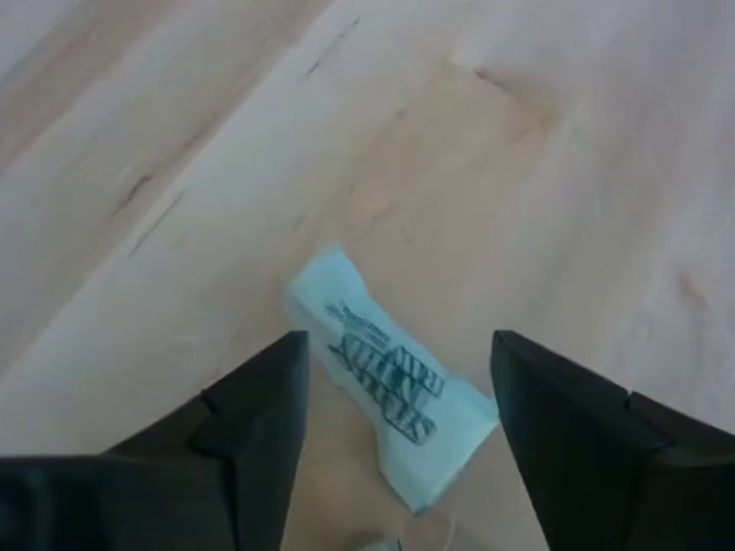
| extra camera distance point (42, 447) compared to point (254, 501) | 5.2 cm |
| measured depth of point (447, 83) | 16.3 cm |
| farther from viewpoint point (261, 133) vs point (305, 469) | Point (261, 133) |
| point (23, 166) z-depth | 14.8 cm |
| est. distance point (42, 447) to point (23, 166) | 8.3 cm |
